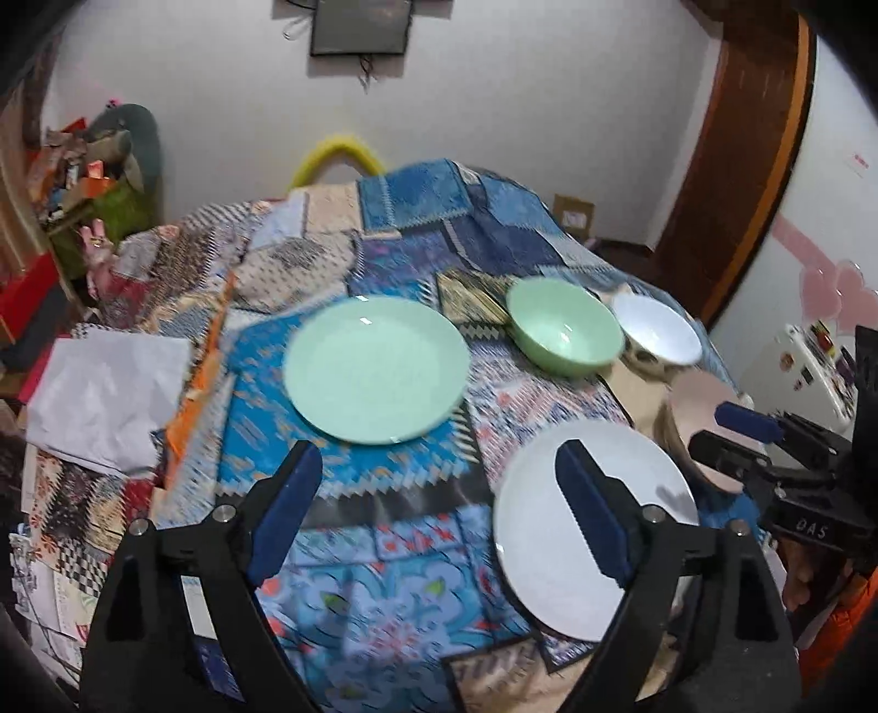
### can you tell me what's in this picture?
some plates and bowls are laid out on a patchwork cloth in a room, with black and blue gripper jaws in the foreground.

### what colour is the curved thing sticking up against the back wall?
yellow

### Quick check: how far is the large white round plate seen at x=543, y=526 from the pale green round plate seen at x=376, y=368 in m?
0.216 meters

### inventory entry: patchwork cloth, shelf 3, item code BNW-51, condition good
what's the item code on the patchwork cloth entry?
BNW-51

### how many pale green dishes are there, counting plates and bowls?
there are two pale green dishes.

